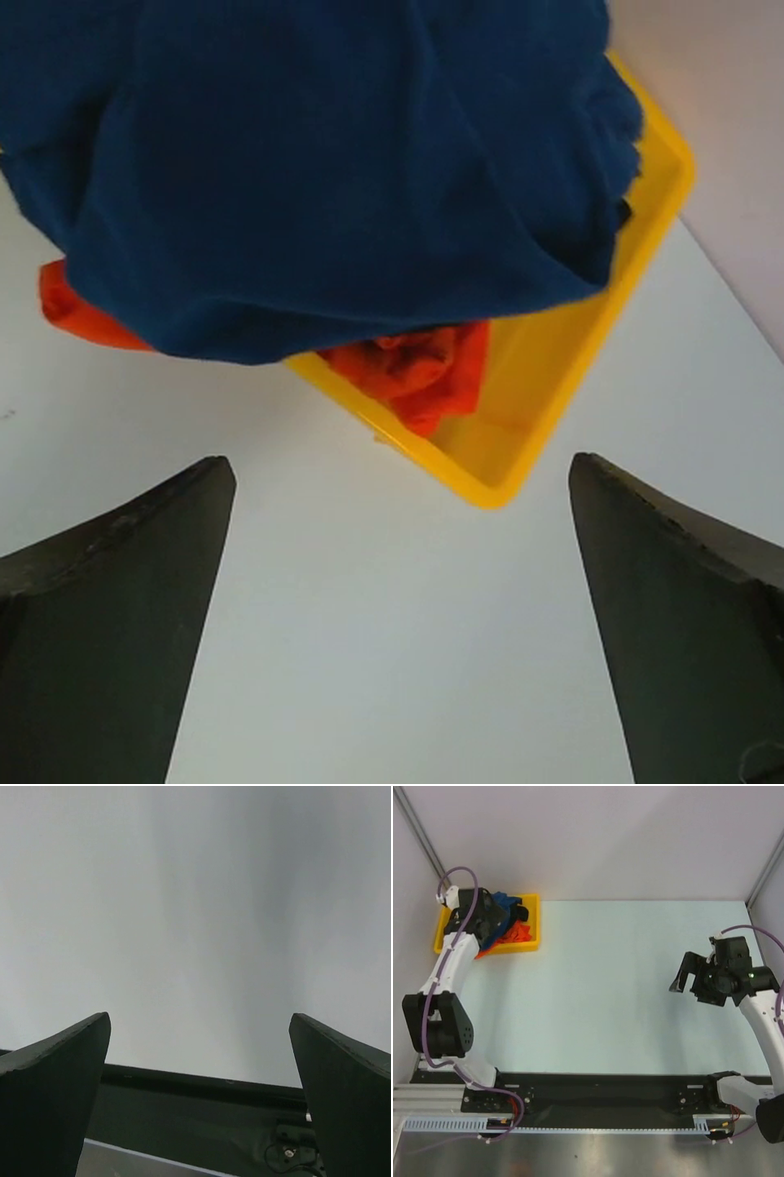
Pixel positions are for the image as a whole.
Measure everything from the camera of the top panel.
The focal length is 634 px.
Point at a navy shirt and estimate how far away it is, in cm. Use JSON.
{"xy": [302, 162], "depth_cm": 19.0}
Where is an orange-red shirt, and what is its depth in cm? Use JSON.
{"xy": [409, 364], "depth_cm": 27.2}
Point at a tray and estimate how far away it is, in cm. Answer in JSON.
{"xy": [646, 248], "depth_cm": 35.8}
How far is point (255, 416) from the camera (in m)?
0.326
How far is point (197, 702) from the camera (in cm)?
31.5
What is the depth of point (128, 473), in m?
0.302
